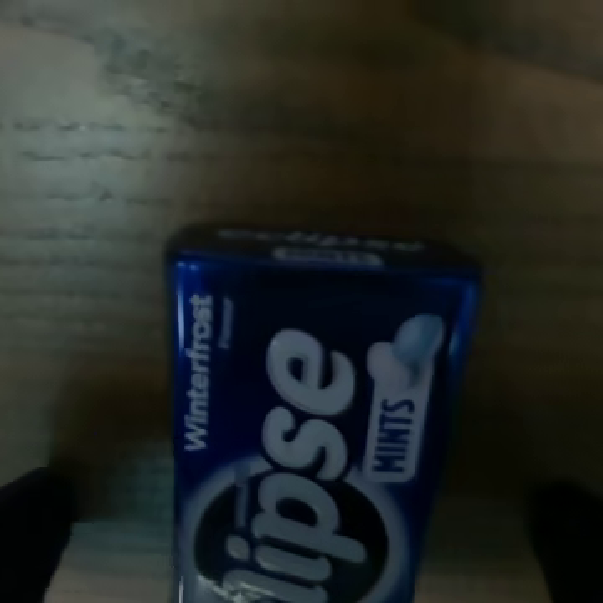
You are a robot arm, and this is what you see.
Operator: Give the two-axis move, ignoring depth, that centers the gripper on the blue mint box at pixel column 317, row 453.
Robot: 2 mm right, 24 mm up
